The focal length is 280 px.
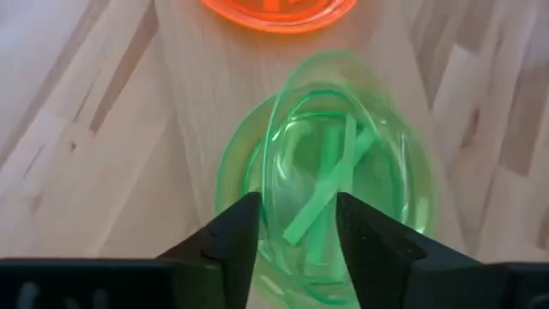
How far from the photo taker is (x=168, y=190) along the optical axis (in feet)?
0.73

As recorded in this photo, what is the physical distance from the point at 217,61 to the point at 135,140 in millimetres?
94

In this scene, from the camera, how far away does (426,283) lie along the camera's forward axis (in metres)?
0.05

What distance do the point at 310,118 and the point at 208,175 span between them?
0.08 metres

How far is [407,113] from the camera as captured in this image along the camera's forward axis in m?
0.23

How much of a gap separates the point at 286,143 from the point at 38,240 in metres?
0.20

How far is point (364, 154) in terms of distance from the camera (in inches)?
8.26

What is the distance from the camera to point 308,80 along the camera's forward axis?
208 mm

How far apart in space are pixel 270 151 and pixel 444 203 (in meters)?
0.15

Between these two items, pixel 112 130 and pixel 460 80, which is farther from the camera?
pixel 460 80

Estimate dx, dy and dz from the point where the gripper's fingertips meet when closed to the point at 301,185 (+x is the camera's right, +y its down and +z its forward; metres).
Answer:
(0.007, 0.001, 0.087)

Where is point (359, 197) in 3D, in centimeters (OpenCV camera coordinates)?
(6.1, 3.0, 20.5)

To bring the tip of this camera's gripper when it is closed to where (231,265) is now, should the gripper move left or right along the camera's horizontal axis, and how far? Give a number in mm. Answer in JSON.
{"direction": "left", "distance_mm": 20}

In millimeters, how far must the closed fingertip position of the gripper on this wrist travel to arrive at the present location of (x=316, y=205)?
85

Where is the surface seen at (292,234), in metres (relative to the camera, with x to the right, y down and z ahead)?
(0.011, 0.052, 0.185)

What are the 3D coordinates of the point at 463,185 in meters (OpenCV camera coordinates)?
(0.193, 0.030, 0.284)

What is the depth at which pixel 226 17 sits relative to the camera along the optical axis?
19.8 centimetres

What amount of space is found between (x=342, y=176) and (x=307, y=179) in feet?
0.09

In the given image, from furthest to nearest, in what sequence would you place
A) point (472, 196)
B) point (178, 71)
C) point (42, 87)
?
point (472, 196)
point (42, 87)
point (178, 71)

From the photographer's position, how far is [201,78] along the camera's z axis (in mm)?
192

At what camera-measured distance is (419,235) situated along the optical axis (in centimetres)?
6.9

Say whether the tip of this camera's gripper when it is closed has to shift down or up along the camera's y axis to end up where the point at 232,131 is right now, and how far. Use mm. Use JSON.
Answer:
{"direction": "up", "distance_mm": 37}

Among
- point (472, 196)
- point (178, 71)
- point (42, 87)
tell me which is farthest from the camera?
point (472, 196)

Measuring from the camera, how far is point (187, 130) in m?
0.19

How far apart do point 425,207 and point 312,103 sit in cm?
11.9

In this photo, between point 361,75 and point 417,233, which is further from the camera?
point 361,75
